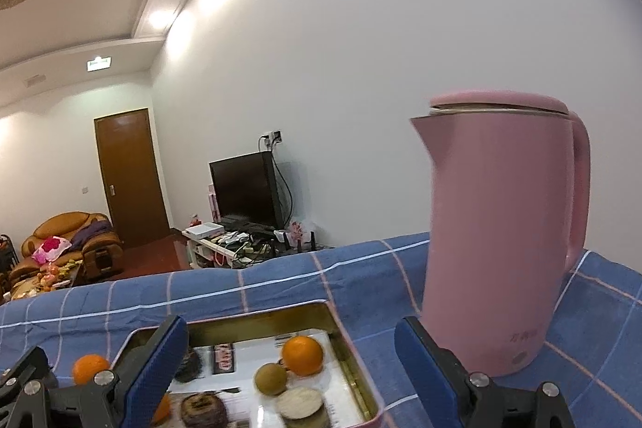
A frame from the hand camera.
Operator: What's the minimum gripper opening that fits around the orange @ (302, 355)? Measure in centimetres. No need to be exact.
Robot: 4cm.
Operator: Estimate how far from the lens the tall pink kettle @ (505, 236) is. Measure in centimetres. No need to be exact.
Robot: 14cm.
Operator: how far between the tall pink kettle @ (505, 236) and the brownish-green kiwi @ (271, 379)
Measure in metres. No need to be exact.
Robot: 0.20m.
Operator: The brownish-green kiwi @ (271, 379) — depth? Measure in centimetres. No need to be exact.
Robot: 20cm.
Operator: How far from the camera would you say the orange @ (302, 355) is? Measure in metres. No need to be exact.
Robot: 0.22m.
